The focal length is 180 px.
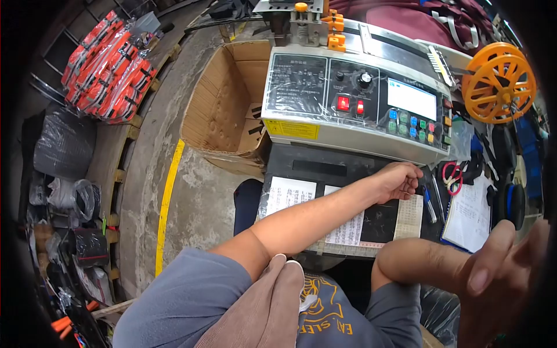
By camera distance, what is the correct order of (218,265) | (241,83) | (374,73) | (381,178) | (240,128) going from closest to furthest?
(218,265) → (374,73) → (381,178) → (241,83) → (240,128)

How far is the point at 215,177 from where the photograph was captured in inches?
45.81

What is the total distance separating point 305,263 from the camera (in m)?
0.963

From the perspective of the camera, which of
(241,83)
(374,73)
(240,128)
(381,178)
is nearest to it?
(374,73)

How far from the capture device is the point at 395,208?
363mm

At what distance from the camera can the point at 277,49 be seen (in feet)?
0.899

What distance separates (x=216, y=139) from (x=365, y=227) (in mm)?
587

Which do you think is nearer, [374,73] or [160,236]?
[374,73]

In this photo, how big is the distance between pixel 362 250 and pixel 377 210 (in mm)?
99

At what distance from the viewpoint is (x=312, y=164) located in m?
0.405

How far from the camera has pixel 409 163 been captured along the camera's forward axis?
342 mm

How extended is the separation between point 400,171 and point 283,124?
244 millimetres

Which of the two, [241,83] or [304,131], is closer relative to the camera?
[304,131]

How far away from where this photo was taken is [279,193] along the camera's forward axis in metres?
0.397

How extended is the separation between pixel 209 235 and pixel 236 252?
1.002 m

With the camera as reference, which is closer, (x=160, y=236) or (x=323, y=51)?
(x=323, y=51)

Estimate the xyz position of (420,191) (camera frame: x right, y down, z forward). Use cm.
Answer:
(35.6, 3.4, 36.0)

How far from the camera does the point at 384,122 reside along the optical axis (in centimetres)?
26.8

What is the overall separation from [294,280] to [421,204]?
0.365 meters

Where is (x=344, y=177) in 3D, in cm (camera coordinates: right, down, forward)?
(14.2, -0.3, 39.3)

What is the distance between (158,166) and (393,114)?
157.7 cm

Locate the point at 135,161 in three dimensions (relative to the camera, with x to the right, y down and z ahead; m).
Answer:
(-1.449, -0.173, 1.312)

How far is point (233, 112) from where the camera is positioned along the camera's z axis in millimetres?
750
